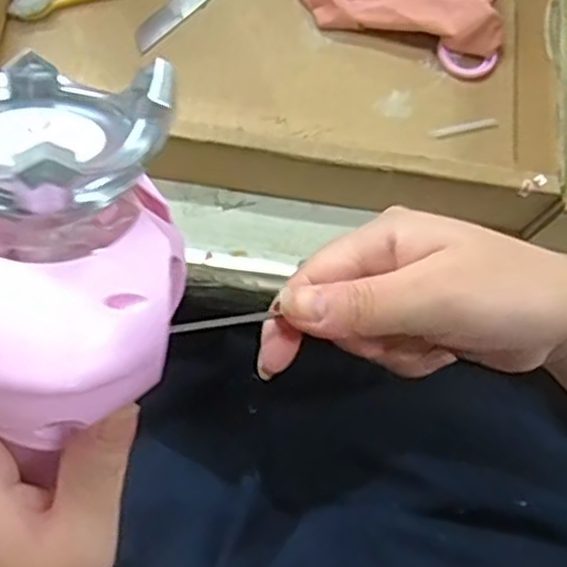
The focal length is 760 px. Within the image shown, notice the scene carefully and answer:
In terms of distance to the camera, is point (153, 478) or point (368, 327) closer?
point (368, 327)

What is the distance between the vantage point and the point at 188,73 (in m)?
0.47

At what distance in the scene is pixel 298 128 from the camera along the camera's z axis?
473 millimetres

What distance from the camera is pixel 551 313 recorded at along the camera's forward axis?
11.28 inches

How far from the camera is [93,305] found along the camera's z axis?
197mm

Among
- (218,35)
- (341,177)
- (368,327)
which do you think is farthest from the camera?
(218,35)

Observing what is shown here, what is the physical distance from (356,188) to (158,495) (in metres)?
0.24

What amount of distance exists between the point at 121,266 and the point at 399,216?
12.7 cm

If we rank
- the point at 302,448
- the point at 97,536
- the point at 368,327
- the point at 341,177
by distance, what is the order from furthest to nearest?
the point at 302,448, the point at 341,177, the point at 368,327, the point at 97,536

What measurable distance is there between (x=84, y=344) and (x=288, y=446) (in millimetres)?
383

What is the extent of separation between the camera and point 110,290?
7.88 inches

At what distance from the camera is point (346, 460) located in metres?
0.55

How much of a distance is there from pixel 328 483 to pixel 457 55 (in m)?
0.30

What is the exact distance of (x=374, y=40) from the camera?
19.75 inches

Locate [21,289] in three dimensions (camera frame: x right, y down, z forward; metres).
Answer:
(-0.068, 0.002, 0.192)

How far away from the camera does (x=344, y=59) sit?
495 mm

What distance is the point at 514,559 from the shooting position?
44.5 centimetres

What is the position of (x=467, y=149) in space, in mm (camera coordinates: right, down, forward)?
(114, -85, 488)

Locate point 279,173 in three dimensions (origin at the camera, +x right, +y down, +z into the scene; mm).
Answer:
(-3, -63, 434)

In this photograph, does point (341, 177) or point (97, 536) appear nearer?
point (97, 536)

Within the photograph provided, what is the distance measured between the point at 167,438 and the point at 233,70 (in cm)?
25.2

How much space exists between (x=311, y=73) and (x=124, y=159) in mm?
305

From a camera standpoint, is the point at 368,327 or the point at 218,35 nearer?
the point at 368,327
